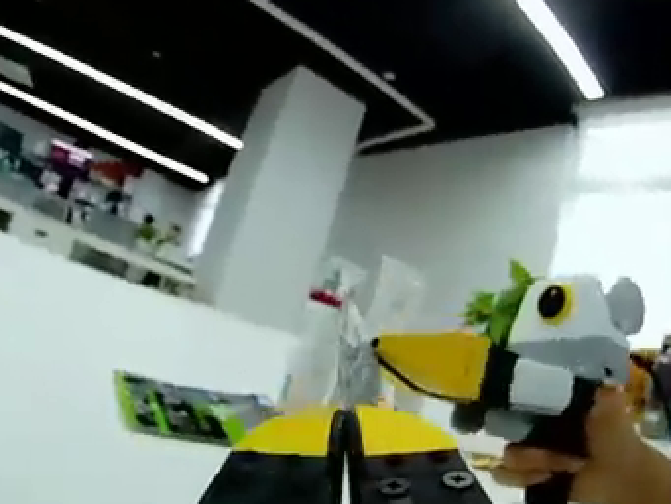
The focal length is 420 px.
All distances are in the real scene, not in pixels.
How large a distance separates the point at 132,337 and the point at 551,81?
3.099 meters

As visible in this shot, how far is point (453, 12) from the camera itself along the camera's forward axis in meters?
2.305

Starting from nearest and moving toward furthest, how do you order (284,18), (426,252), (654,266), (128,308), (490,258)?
(128,308) → (654,266) → (284,18) → (490,258) → (426,252)

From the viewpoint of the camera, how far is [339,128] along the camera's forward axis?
130.36 inches

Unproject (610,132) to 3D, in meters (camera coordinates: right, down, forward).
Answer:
(1.905, -0.779, 2.340)

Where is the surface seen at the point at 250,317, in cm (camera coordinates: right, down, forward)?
(-60.2, 47.6, 292.8)

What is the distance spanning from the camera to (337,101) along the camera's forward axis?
3.290 meters

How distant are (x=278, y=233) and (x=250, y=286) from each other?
1.437ft

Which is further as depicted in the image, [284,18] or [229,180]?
[229,180]

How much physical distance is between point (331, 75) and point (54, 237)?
2481 mm

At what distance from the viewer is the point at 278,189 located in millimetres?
3020

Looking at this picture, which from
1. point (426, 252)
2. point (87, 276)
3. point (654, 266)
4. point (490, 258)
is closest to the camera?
point (87, 276)

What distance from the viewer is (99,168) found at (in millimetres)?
4709

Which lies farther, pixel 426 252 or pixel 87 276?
pixel 426 252

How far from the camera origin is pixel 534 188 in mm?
2731

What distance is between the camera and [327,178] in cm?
326.2

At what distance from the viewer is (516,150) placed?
2951 millimetres

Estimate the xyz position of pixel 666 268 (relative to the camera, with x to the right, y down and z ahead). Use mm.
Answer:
(1904, 143, 1859)

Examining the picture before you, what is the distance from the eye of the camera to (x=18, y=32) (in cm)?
312.6

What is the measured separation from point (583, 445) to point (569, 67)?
2.518 metres

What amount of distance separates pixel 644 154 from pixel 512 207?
105.6 cm

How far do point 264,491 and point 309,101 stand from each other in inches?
130.24

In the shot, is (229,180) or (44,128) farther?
(44,128)
